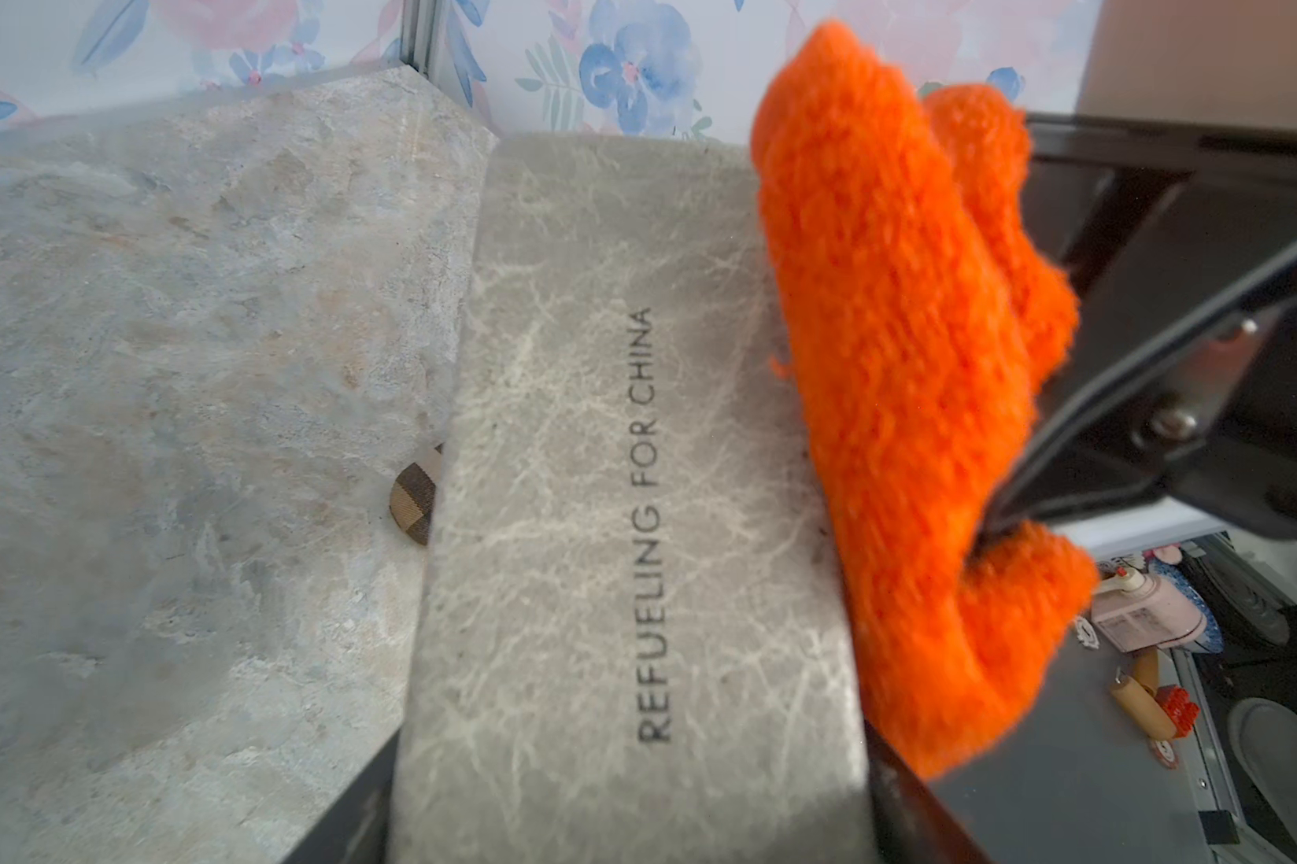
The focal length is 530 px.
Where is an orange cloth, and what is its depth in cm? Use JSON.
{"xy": [929, 312], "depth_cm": 6.5}
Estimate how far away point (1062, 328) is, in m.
0.076
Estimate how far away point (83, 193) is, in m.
0.398
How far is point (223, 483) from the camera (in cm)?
33.7
